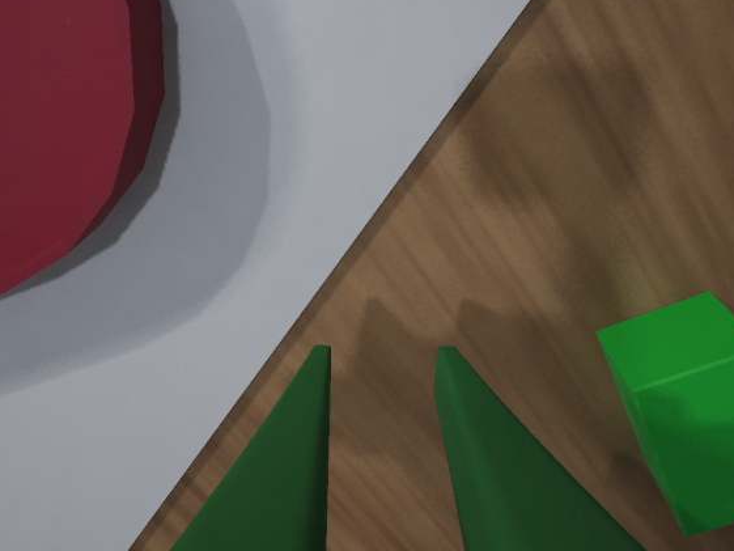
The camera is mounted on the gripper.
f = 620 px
Along the camera's viewing axis, point (445,26) is 147 millimeters out.
Before approaching the block at (698,408), the arm must first move 80 millimeters to the right and 21 millimeters down.
The straight-line distance between the gripper tips and point (279,321) is 54 millimeters.
Looking down the gripper's axis, the fingertips are behind the block at (698,408) by 10 millimeters.
